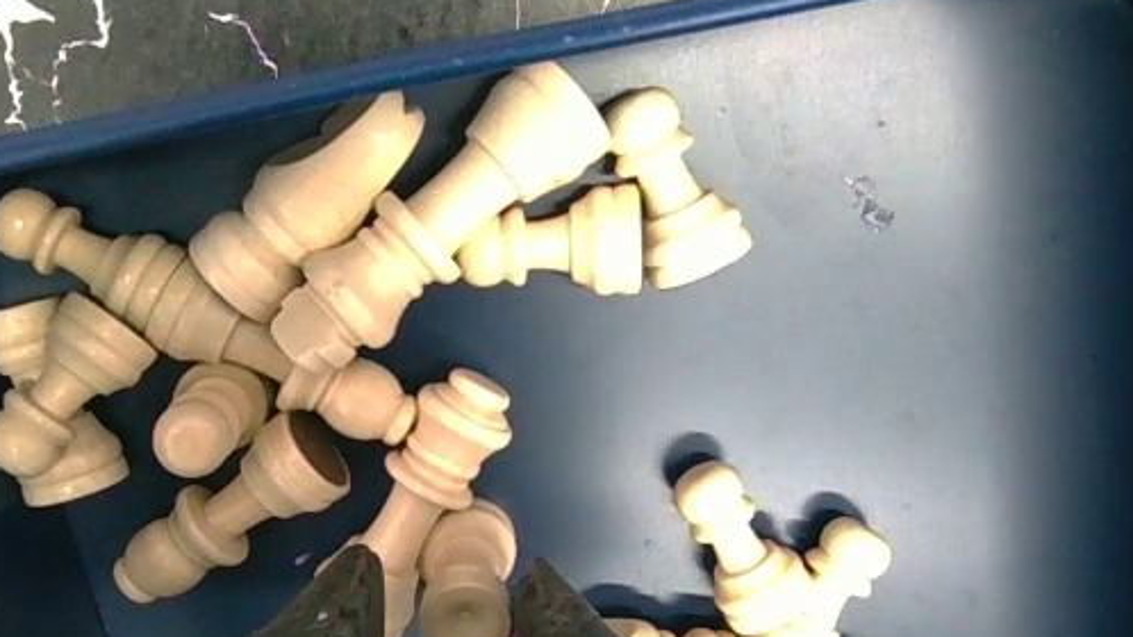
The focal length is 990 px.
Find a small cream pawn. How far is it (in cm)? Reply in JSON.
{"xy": [219, 403], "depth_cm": 14.5}
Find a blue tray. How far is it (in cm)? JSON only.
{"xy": [1063, 344], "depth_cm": 15.8}
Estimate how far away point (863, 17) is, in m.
0.14
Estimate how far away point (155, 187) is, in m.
0.15
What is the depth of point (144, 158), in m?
0.15
